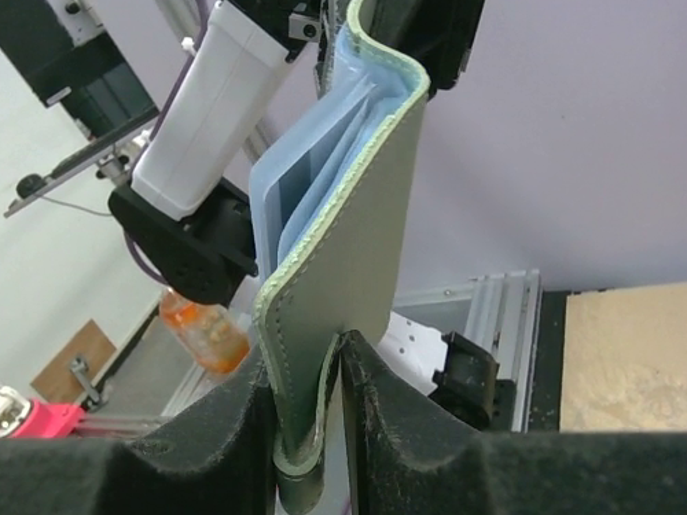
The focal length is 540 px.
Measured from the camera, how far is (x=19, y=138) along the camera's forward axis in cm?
250.0

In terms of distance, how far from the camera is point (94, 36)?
1.040 m

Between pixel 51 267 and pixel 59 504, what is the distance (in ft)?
9.472

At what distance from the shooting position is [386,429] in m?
0.078

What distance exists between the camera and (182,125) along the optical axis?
0.374 meters

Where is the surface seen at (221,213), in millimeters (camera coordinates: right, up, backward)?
(-102, 37, -450)

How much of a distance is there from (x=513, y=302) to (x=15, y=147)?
100.54 inches

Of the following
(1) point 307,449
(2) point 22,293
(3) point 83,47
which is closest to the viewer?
(1) point 307,449

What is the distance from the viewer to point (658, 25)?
531mm

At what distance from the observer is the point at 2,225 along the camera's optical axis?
239.1cm

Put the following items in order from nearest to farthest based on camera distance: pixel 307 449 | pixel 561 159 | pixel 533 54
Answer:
pixel 307 449
pixel 533 54
pixel 561 159

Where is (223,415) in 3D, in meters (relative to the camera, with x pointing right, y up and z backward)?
(-0.019, -0.025, -0.084)

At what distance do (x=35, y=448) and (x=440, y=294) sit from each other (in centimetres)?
80.7

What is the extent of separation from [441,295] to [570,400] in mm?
267

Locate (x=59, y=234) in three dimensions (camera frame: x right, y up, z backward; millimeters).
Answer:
(-1409, 117, -2602)

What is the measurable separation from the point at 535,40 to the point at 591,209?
0.218 m

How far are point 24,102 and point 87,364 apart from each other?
1.317 m

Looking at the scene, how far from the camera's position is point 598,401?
0.573 meters

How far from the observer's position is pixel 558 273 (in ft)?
2.453

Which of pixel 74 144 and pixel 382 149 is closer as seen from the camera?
pixel 382 149

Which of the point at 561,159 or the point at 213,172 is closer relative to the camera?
the point at 213,172

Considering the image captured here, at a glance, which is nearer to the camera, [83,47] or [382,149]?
[382,149]

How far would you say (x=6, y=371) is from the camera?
2.315m
